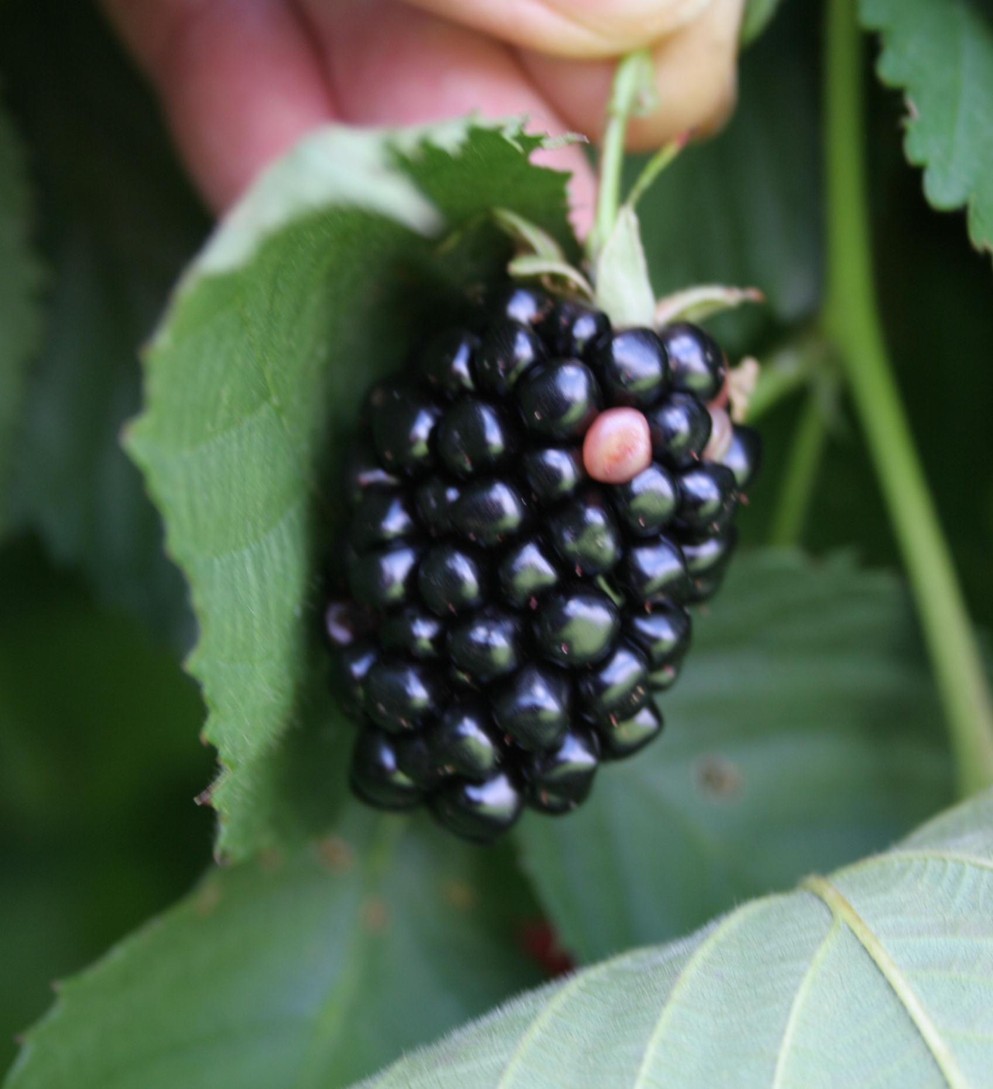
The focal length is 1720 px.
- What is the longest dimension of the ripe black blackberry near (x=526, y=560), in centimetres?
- Around 2.9 cm
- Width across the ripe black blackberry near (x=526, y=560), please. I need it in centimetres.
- Around 2.0 cm
